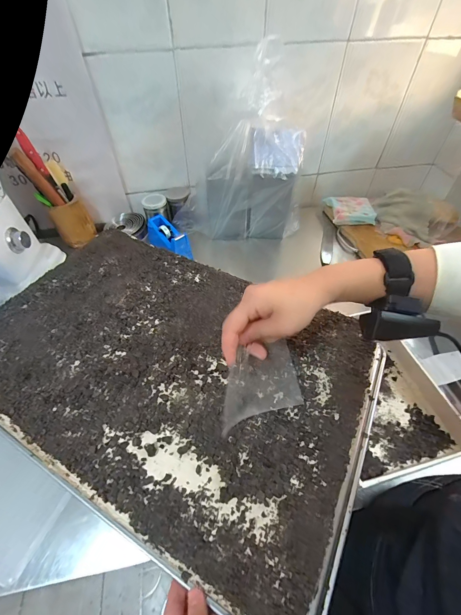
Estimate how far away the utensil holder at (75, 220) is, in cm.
76.8
